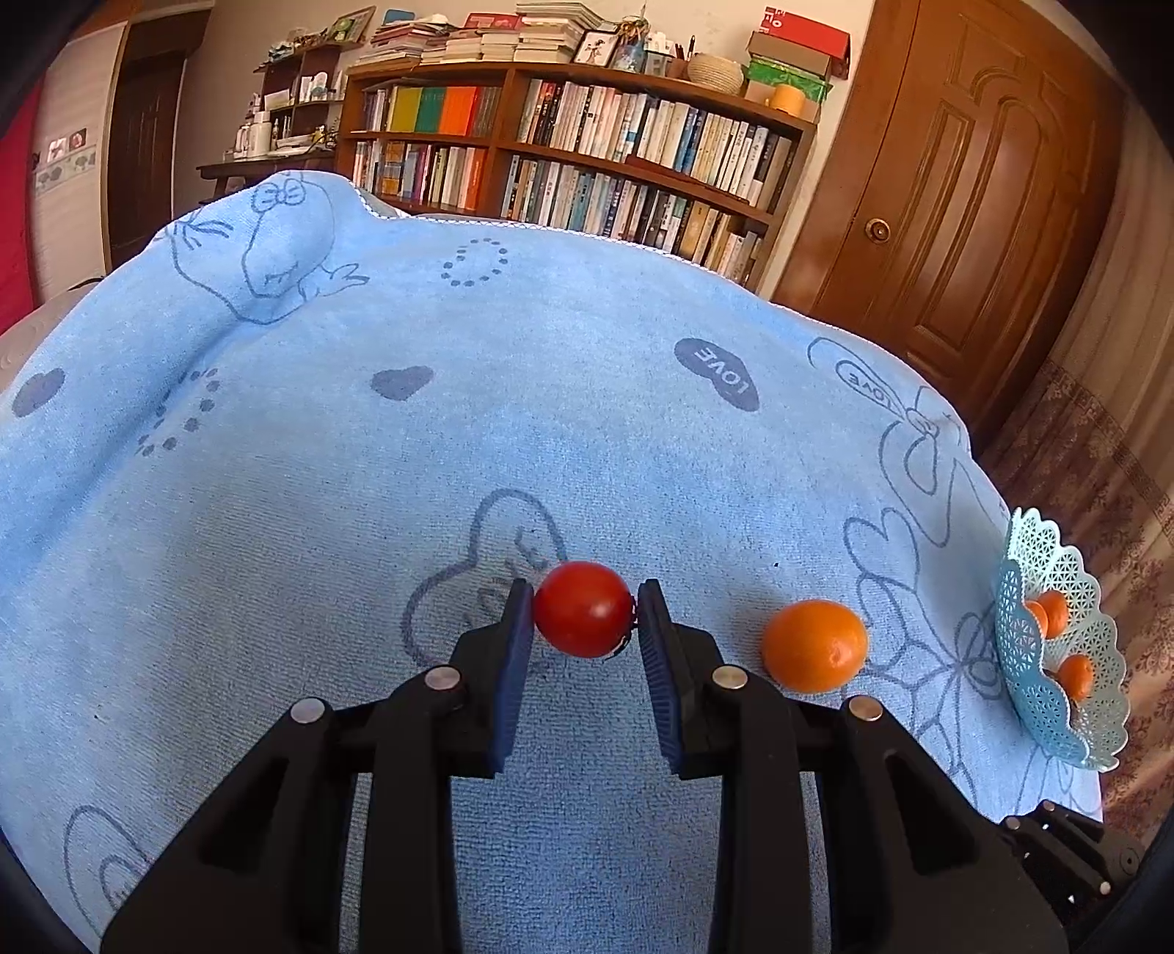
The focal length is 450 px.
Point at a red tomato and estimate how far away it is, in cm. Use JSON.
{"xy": [585, 610], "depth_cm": 11.4}
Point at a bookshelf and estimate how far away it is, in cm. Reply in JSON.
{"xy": [503, 153], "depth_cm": 105.2}
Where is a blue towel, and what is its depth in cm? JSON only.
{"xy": [287, 459], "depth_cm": 15.9}
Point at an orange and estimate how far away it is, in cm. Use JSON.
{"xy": [813, 643], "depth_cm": 13.5}
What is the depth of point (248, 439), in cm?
15.8
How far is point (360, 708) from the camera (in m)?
0.073
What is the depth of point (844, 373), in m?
0.378
